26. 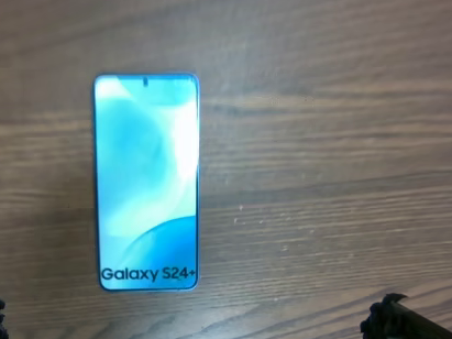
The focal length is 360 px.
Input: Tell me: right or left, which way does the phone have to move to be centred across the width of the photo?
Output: right
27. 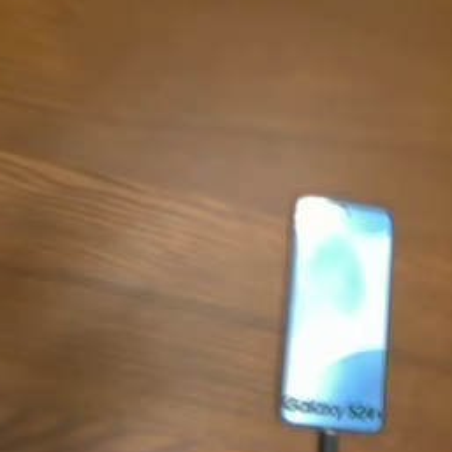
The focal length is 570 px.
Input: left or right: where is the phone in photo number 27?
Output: right
